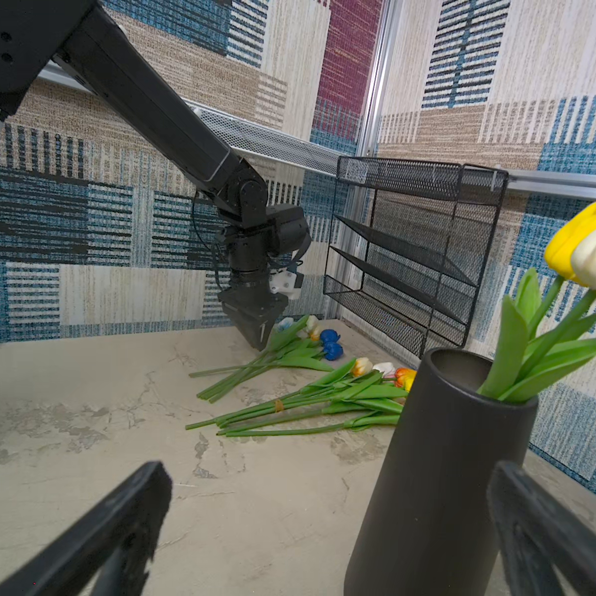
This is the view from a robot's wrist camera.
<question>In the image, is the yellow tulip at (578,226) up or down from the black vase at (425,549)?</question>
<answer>up</answer>
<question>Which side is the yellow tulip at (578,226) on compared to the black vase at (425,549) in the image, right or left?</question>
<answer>right</answer>
